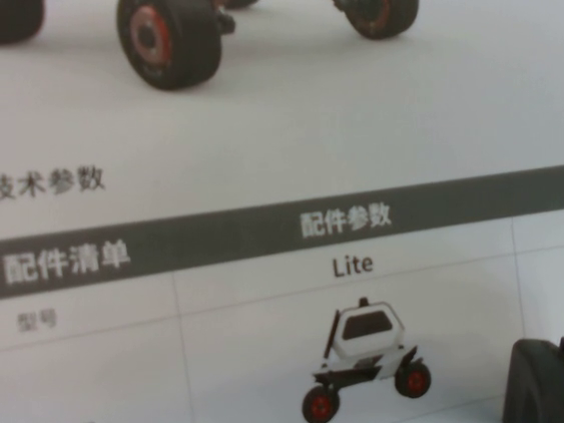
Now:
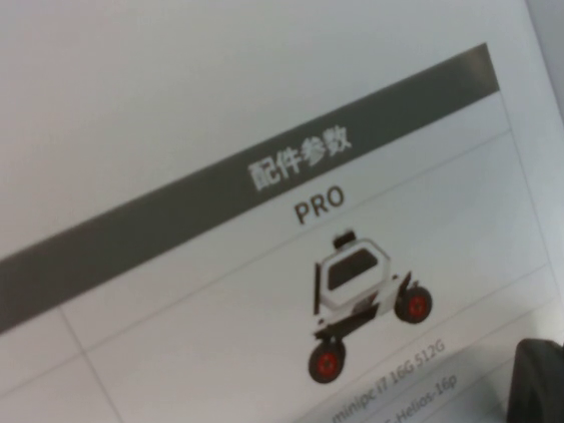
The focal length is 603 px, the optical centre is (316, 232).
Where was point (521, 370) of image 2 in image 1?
on the gripper
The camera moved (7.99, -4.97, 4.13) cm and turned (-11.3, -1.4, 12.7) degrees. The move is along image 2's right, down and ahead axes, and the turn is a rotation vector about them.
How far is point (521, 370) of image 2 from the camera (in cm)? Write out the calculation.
Match in image 1: it moves with the camera, so can't triangulate
Depth by eye ≈ 10.7 cm
